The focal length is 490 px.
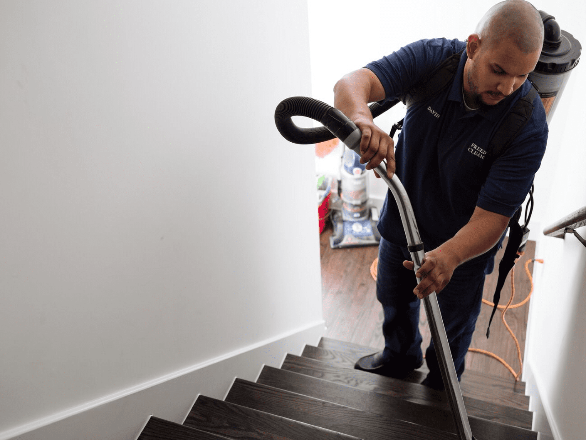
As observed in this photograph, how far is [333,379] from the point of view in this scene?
2042 mm

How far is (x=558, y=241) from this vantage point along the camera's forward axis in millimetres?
2059

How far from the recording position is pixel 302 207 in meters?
2.09

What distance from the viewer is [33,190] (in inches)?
40.9

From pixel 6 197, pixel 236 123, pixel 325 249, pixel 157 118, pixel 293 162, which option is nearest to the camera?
pixel 6 197

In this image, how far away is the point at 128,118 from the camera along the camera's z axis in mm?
1202

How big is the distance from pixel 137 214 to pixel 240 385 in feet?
2.86

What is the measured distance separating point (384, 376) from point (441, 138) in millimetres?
1153

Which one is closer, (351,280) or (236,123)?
(236,123)

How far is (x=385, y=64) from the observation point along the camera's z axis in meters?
1.38

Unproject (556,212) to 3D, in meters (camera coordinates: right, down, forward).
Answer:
(1.36, -0.04, 2.53)

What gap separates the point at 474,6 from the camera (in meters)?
2.86

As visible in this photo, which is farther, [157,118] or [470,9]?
[470,9]

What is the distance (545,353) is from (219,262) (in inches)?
51.4

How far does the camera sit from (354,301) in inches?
124

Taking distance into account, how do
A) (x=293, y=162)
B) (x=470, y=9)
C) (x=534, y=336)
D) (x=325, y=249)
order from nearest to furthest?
(x=293, y=162), (x=534, y=336), (x=470, y=9), (x=325, y=249)

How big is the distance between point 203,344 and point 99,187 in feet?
2.49

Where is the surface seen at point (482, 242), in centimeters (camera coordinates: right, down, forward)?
(49, 6, 126)

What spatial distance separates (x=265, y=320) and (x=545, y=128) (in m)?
1.26

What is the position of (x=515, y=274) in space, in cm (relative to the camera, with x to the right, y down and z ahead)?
(148, 36, 325)

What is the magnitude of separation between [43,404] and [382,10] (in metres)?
2.85

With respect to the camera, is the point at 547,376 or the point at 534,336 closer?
the point at 547,376

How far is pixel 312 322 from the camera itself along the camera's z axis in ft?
8.07
